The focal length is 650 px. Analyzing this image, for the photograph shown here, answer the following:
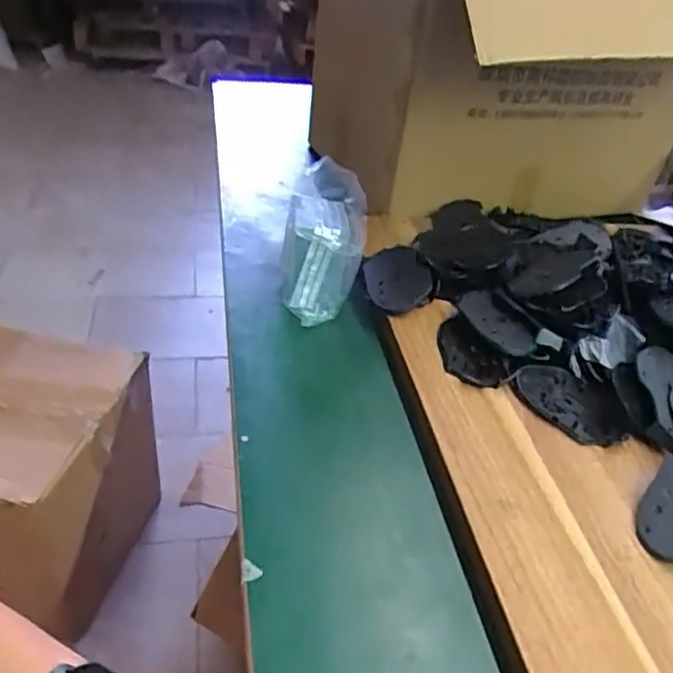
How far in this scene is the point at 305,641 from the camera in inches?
18.09

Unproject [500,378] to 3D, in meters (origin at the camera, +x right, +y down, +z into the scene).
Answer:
(0.166, 0.042, 0.653)

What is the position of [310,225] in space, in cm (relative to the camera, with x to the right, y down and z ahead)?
(-2.8, -12.1, 70.3)

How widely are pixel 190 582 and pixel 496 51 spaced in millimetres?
1127

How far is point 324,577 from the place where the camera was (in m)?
0.500

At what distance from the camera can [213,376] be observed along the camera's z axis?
1734 mm

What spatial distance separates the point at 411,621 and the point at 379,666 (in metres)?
0.041

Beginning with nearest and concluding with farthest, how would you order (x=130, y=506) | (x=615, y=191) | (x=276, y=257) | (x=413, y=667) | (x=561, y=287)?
1. (x=413, y=667)
2. (x=561, y=287)
3. (x=276, y=257)
4. (x=615, y=191)
5. (x=130, y=506)

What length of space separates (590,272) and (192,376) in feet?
4.065

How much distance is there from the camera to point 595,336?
666 millimetres

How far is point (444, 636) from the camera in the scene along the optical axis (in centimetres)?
46.0

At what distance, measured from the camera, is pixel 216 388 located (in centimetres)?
170.7

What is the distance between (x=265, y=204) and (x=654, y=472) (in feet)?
2.016

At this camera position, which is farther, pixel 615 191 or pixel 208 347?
pixel 208 347

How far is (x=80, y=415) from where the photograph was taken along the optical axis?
1.043 m

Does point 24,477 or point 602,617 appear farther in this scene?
point 24,477

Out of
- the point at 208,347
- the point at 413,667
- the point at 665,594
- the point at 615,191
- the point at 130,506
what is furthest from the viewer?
the point at 208,347

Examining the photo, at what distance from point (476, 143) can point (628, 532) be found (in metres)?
0.573

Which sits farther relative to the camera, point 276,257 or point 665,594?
point 276,257

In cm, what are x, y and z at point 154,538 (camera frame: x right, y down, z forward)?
(-37.8, 41.9, 134.2)

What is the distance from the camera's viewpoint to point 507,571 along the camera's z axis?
0.484m

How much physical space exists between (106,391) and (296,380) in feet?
1.761

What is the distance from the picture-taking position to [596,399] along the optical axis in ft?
2.060
